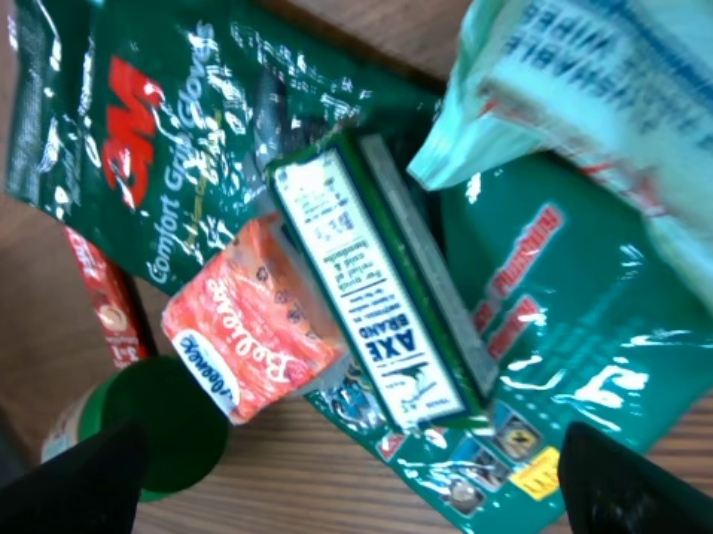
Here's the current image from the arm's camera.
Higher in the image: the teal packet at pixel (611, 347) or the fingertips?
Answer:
The teal packet at pixel (611, 347).
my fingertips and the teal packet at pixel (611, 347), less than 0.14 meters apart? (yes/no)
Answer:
Yes.
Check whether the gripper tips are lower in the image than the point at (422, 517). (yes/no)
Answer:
No.
